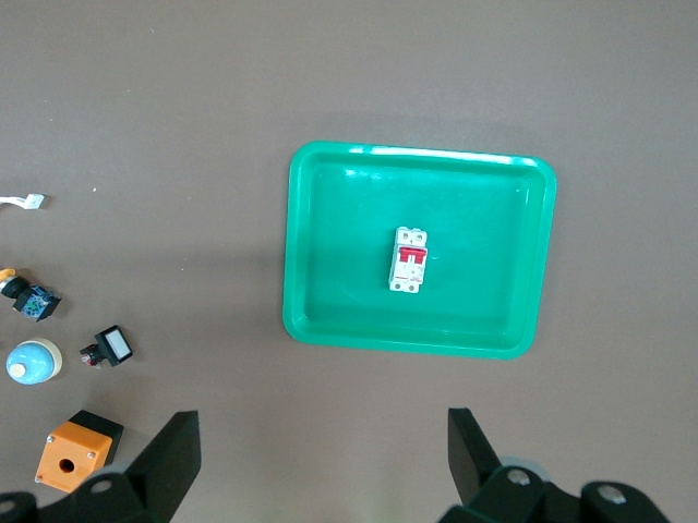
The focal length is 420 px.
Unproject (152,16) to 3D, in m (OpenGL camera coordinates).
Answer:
(-0.252, 0.312, -0.529)

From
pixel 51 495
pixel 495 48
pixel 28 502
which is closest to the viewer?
pixel 28 502

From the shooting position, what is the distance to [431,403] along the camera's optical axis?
1.965 feet

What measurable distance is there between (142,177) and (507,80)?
490 millimetres

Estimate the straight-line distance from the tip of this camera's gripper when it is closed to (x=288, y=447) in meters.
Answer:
0.51

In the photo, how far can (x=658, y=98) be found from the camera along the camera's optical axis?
519 millimetres

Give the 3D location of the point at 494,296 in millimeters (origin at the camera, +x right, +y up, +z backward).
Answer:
(193, -46, -569)

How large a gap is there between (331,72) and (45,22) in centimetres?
37.1

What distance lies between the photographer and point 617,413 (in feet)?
1.94

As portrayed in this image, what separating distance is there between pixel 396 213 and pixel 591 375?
13.96 inches

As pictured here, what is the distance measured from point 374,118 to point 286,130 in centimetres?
11.5

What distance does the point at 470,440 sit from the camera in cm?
12.3

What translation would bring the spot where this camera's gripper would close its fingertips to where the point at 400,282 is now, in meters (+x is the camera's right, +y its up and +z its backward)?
(0.071, 0.036, -0.353)

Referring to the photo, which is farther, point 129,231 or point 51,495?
point 51,495

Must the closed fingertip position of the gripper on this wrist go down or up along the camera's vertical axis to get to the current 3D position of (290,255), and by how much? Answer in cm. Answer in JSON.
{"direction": "up", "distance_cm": 7.0}

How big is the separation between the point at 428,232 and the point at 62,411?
0.60 m

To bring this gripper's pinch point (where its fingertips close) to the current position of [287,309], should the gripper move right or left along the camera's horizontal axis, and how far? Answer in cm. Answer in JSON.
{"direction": "left", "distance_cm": 7.5}

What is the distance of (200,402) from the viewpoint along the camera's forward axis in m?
0.61

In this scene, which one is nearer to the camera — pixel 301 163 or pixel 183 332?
pixel 301 163

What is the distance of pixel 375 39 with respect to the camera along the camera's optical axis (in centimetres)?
52.2

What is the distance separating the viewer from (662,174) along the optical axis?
0.53 m

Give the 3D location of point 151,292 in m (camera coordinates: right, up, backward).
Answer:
(-0.281, -0.041, -0.590)

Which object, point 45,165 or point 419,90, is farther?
point 45,165

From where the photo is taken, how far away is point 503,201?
0.55m

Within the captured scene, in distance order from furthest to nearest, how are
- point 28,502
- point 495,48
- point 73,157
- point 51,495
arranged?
point 51,495, point 73,157, point 495,48, point 28,502

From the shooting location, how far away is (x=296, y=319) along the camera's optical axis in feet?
1.86

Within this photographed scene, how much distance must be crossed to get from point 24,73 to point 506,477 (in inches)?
27.91
